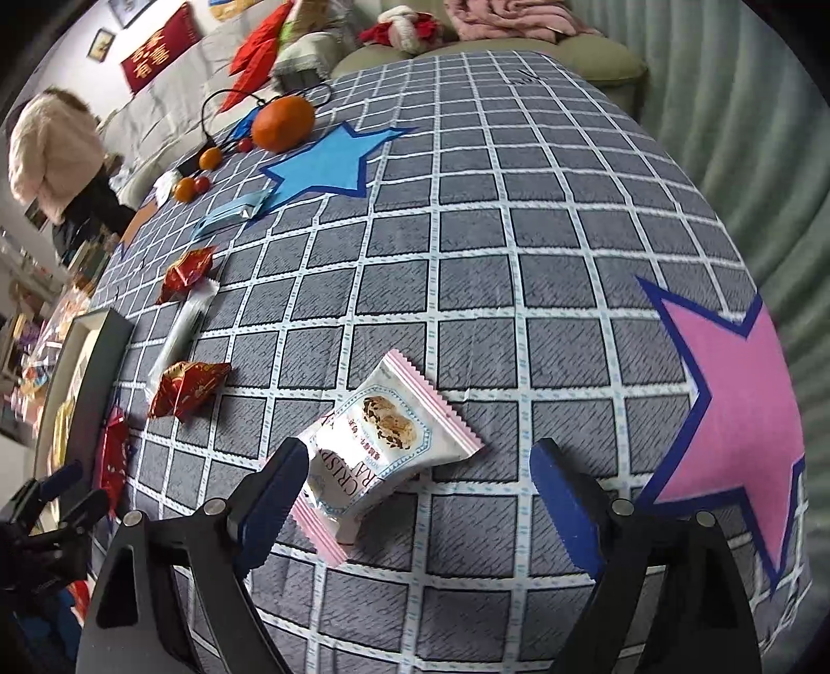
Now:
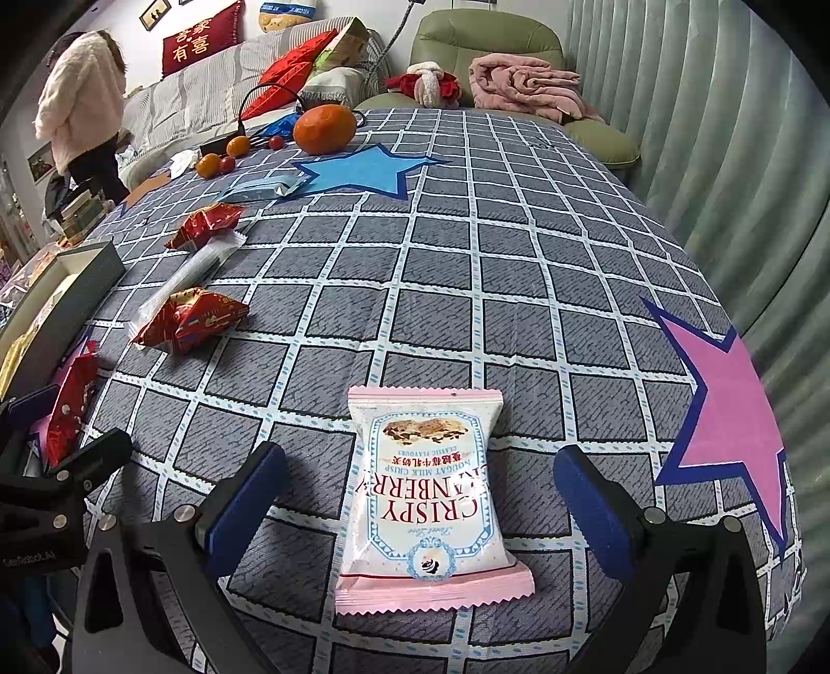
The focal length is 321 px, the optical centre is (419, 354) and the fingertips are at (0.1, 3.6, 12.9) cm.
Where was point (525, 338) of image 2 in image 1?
[482, 365]
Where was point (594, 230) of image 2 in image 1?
[581, 190]
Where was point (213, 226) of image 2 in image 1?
[187, 281]
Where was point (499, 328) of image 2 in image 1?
[454, 356]
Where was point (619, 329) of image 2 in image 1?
[603, 331]
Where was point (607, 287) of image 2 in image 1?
[593, 271]
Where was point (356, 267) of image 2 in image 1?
[314, 303]
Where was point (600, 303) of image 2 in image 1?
[582, 297]
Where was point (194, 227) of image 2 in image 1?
[174, 282]
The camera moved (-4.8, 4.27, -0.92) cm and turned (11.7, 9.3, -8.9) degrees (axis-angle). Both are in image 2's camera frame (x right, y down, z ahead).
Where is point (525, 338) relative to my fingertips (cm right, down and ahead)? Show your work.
Match in image 1: (482, 365)
Lens distortion: small
With the camera's turn undone = (482, 365) rotated by (-11.7, -9.3, 8.9) degrees = (423, 437)
Disparity in x = 423 − 525 = -102 px
Pixels from centre = 423 − 419 = 4 px
Depth = (focal length × move right − pixels from centre × move ahead) ÷ disparity = (321 × (-4.8) − 4 × (-0.92)) ÷ (-102) = (-1540.8 − (-3.68)) ÷ (-102) = -1537.12 ÷ (-102) = 15.1 cm
Right of the camera ≈ 5.2 cm
Down from the camera ≈ -0.8 cm
Offset = (right, down, depth) − fingertips = (5.2, -0.8, 15.1) − (0.1, 3.6, 12.9) = (5.1, -4.4, 2.2) cm
Between the fingers? no
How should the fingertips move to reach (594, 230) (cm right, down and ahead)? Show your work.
Match in image 1: (581, 190)
Lens distortion: noticeable, but triangulation still works here
With the camera's turn undone = (581, 190) rotated by (-11.7, -9.3, 8.9) degrees = (527, 292)
Disparity in x = 527 − 594 = -67 px
Pixels from centre = 527 − 419 = 108 px
Depth = (focal length × move right − pixels from centre × move ahead) ÷ disparity = (321 × (-4.8) − 108 × (-0.92)) ÷ (-67) = (-1540.8 − (-99.36)) ÷ (-67) = -1441.44 ÷ (-67) = 21.5 cm
Right of the camera ≈ 14.0 cm
Down from the camera ≈ -9.9 cm
Offset = (right, down, depth) − fingertips = (14.0, -9.9, 21.5) − (0.1, 3.6, 12.9) = (13.9, -13.5, 8.6) cm
Between the fingers? no
